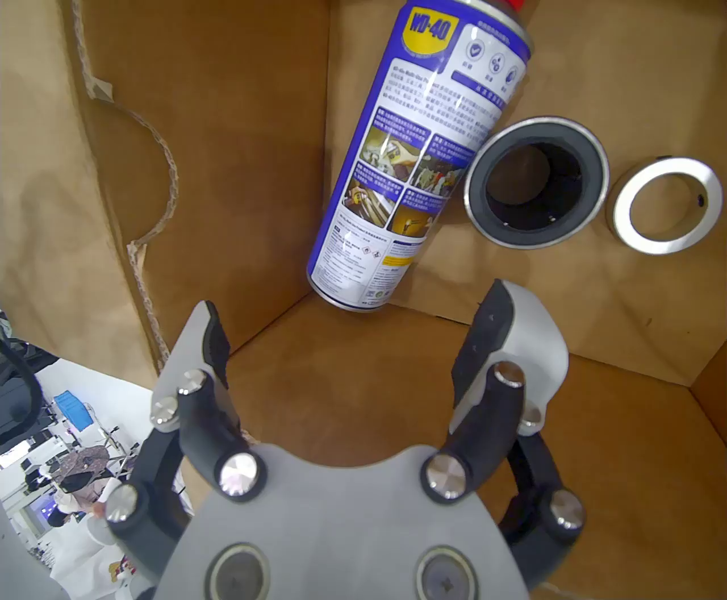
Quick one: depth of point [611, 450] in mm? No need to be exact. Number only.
125
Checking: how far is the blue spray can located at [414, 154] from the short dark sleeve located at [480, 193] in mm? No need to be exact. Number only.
35
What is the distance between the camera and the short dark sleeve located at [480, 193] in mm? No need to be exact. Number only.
115
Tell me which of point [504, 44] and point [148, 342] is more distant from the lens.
point [148, 342]
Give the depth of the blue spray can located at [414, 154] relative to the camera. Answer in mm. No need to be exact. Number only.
123
